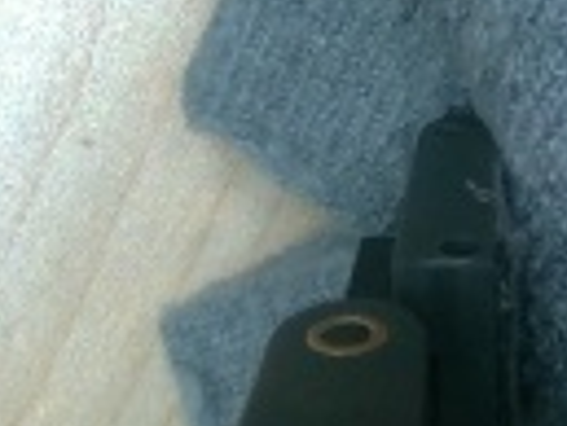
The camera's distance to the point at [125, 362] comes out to twelve centimetres.
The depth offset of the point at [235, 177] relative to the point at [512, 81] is four centimetres.
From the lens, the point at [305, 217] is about eleven centimetres away.
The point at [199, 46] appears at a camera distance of twelve centimetres.
